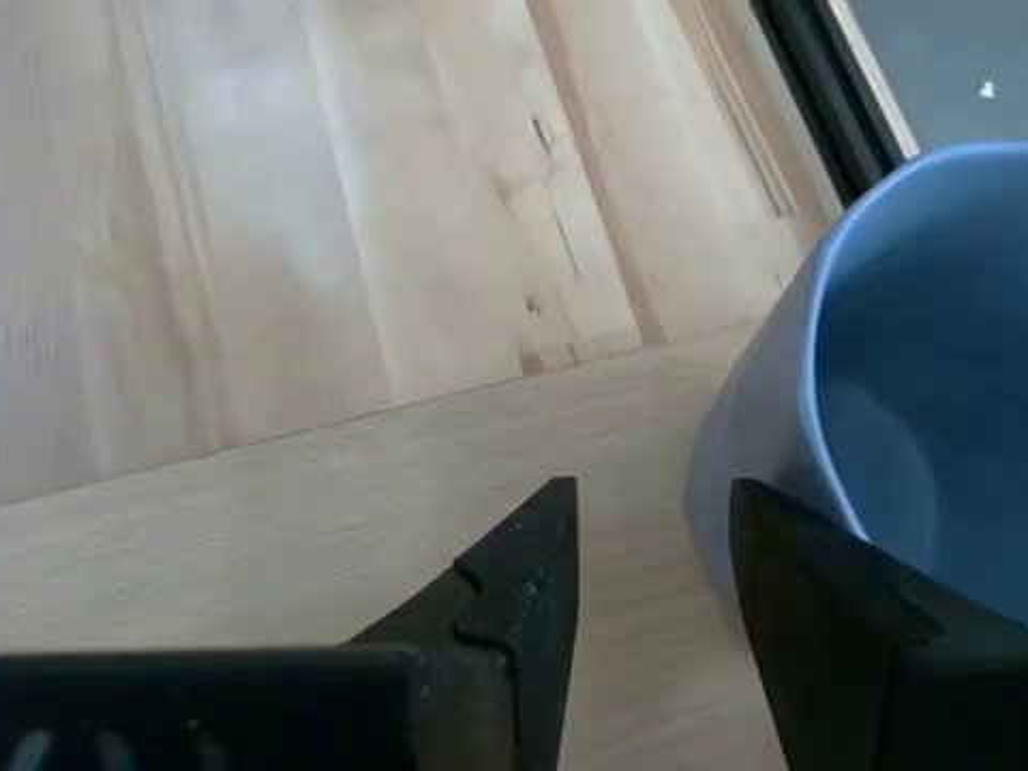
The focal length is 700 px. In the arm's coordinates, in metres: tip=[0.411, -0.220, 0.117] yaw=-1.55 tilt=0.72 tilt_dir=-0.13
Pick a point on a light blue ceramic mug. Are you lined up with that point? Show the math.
Light blue ceramic mug: at (999, 392)
Spot straight below the gripper: (607, 561)
Error right in the image ≈ 0.083 m
Error up in the image ≈ 0.032 m
Image right, in the arm's axes = (cos(yaw), sin(yaw)) = (cos(-1.55), sin(-1.55)) = (0.021, -1.000)
Image up, in the arm's axes = (-sin(yaw), cos(yaw)) = (1.000, 0.021)
Move = error right * image right + error up * image up = 0.083 * (0.021, -1.000) + 0.032 * (1.000, 0.021) = (0.034, -0.082) m
Goal = tip + move = (0.411, -0.220) + (0.034, -0.082) = (0.445, -0.302) m
Length of the move = sqrt(0.034^2 + (-0.082)^2) = 0.089 m
Lined up (within 0.02 m)? 0.089 >= 0.02, so no
